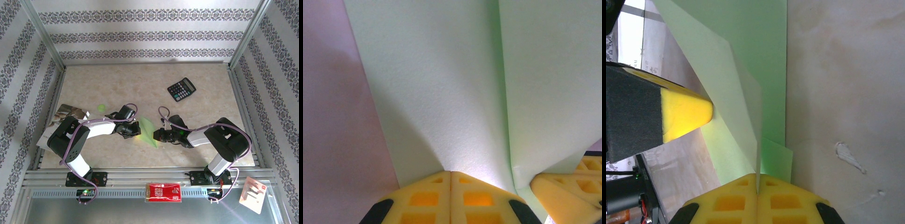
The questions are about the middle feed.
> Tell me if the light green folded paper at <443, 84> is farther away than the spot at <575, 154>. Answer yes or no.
no
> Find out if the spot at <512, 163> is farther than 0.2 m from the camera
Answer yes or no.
no
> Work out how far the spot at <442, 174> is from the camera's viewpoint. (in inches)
3.4
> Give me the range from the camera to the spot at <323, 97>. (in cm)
5.4
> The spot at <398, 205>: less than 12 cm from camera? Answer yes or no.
yes
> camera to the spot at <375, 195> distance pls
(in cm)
7.4
